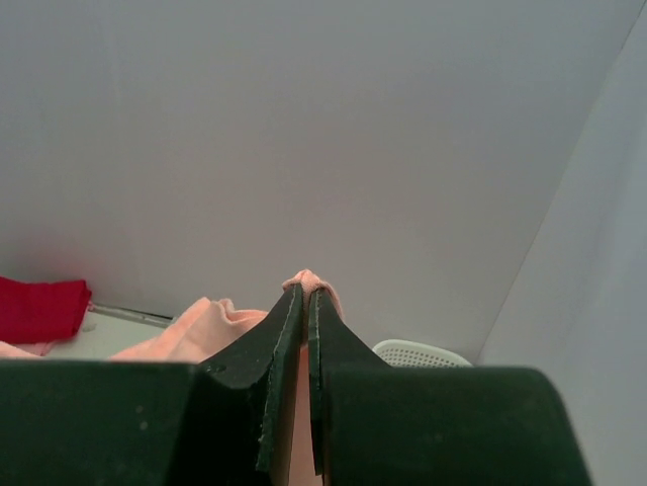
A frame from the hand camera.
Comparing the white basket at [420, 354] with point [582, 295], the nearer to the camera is point [582, 295].
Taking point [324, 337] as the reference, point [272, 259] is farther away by 0.779 metres.
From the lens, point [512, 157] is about 0.677 metres away.
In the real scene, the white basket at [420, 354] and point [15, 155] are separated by 0.984 metres, point to point.
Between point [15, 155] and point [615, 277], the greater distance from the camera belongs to point [15, 155].
